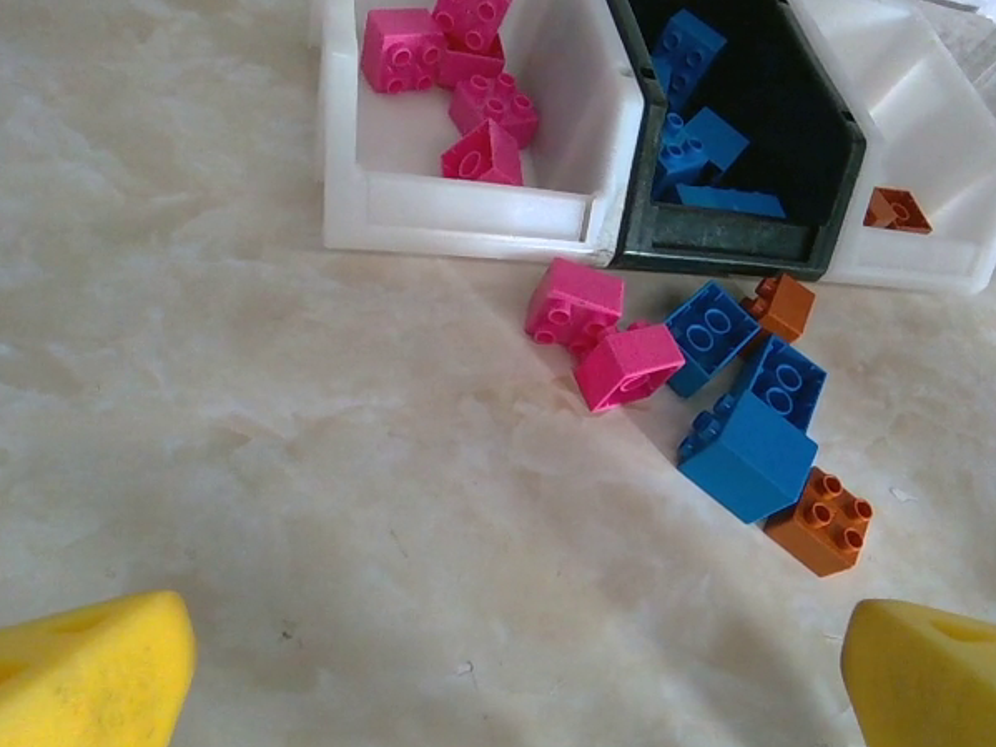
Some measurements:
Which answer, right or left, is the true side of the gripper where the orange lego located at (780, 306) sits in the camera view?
right
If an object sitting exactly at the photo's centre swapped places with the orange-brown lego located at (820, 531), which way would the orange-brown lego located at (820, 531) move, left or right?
left
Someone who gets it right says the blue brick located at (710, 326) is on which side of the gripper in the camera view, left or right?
right
